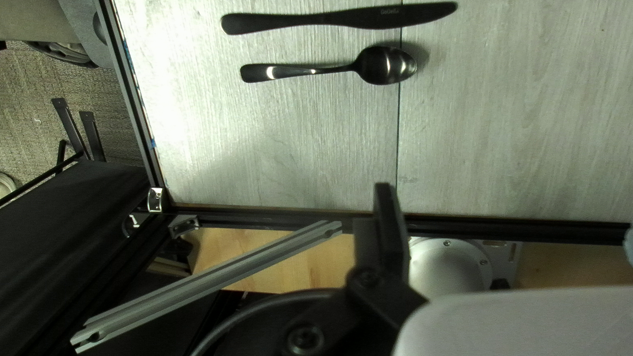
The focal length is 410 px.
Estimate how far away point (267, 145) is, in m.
0.510
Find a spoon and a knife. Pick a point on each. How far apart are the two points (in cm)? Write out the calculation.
Spoon: at (384, 64), depth ~ 42.3 cm
Knife: at (389, 17), depth ~ 41.4 cm
Difference in the image plane ~ 4.5 cm
Depth difference = 42.3 - 41.4 = 0.9 cm
Straight-line distance = sqrt(difference in the image plane**2 + depth difference**2) = sqrt(4.5**2 + 0.9**2) = 4.6 cm
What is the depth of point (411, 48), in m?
0.429
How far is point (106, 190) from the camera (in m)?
1.446
